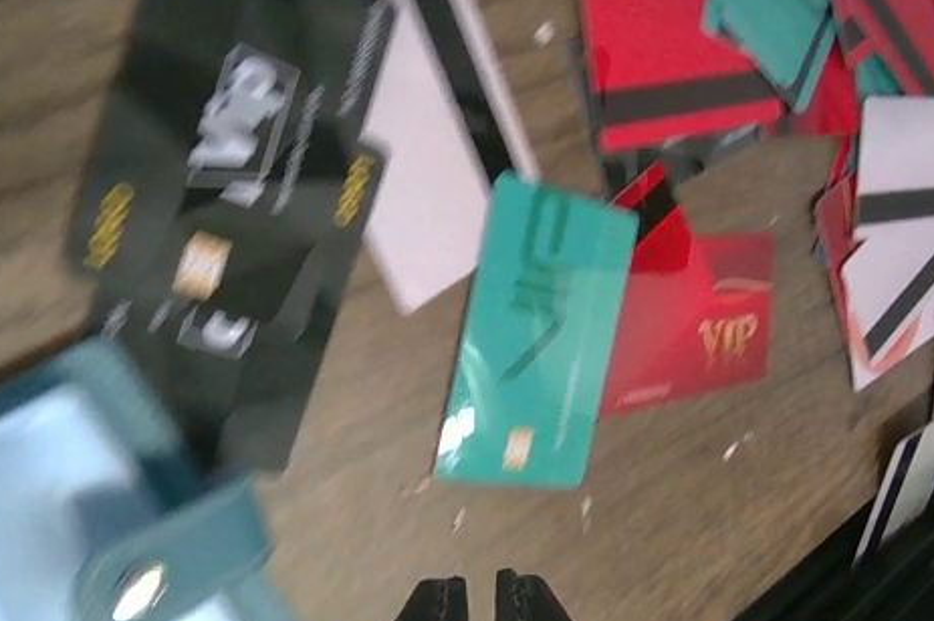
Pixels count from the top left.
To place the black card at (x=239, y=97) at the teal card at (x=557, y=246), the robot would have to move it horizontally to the right in the image.
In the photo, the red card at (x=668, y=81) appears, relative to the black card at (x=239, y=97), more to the right.
